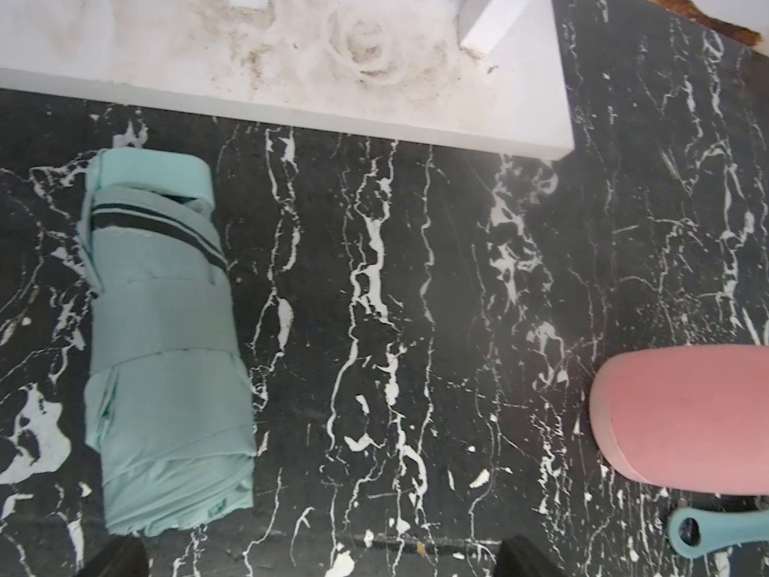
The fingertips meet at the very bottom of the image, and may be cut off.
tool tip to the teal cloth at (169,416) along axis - 64 mm.
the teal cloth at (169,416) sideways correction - 59 mm left.
